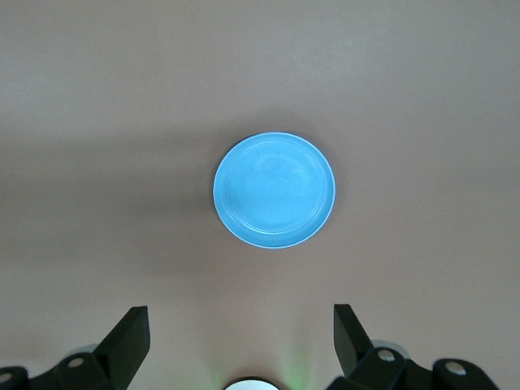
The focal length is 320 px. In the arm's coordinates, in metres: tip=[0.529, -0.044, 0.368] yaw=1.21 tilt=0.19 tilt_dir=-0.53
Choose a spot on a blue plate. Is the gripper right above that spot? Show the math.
Blue plate: pixel (275, 186)
Where the gripper would land: (259, 165)
Gap right in the image ≈ 0.025 m
Gap up in the image ≈ -0.036 m
Image right, in the arm's axes = (cos(yaw), sin(yaw)) = (cos(1.21), sin(1.21)) = (0.353, 0.936)
Image up, in the arm's axes = (-sin(yaw), cos(yaw)) = (-0.936, 0.353)
Move = gap right * image right + gap up * image up = 0.025 * (0.353, 0.936) + (-0.036) * (-0.936, 0.353) = (0.043, 0.011) m
Target = tip + move = (0.529, -0.044) + (0.043, 0.011) = (0.572, -0.033) m
Length of the move = sqrt(0.043^2 + 0.011^2) = 0.044 m
Lined up (within 0.02 m)? 0.044 >= 0.02, so no
